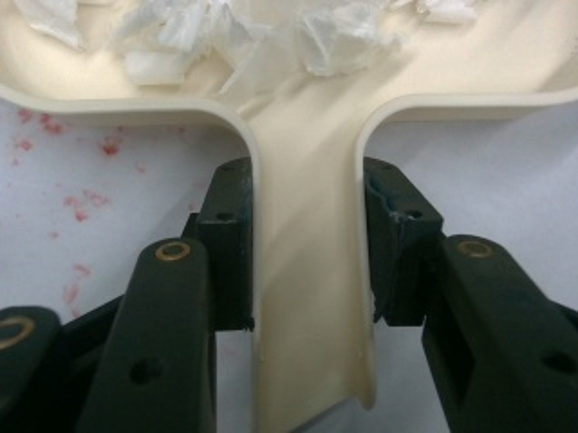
What's the camera's distance to point (472, 119)?
About 10.9 centimetres.
What's the camera's distance to point (304, 246)?
About 9.6 centimetres.
What's the camera's distance to point (60, 56)?
About 10.3 centimetres.
What's the camera's distance to point (64, 105)?
About 8.5 centimetres.
What's the camera's distance to point (262, 305)?
About 9.3 centimetres.
What's the camera's distance to point (400, 109)?
About 8.8 centimetres.
Checking: how far is point (416, 27) from my camera right now?
Around 10.4 centimetres.
How long would a straight line from point (64, 105) to point (472, 119) be?
It comes to 10.3 centimetres.
